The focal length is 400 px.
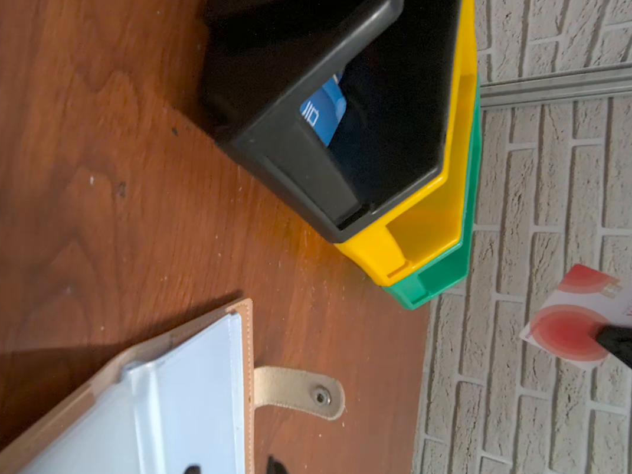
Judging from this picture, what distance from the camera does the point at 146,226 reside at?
14.0 centimetres

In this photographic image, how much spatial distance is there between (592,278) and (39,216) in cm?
41.9

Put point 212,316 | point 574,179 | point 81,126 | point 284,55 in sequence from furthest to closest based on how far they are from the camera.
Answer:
point 574,179 → point 212,316 → point 284,55 → point 81,126

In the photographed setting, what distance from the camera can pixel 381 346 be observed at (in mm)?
488

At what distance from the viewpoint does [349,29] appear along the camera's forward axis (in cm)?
12.7

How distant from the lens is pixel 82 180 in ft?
0.377

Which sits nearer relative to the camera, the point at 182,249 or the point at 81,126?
the point at 81,126

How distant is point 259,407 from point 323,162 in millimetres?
137

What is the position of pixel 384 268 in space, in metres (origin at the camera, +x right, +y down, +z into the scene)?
(0.048, 0.024, 0.321)

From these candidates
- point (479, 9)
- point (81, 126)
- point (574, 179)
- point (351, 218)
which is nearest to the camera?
point (81, 126)

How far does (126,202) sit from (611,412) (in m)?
0.852

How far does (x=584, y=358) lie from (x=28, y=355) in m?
0.431

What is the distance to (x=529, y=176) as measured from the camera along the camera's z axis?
858 mm

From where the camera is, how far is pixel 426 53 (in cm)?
24.2

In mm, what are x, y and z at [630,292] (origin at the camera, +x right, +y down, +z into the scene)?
(246, 43, 378)

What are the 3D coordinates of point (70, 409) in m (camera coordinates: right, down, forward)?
(-0.069, 0.046, 0.099)

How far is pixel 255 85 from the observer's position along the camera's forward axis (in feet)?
0.466

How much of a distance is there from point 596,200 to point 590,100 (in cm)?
17.8

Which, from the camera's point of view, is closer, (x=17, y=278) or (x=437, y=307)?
(x=17, y=278)

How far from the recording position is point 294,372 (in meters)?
0.217

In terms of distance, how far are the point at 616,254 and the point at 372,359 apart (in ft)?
1.837

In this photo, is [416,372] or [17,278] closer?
[17,278]

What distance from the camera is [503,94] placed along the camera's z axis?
877 mm
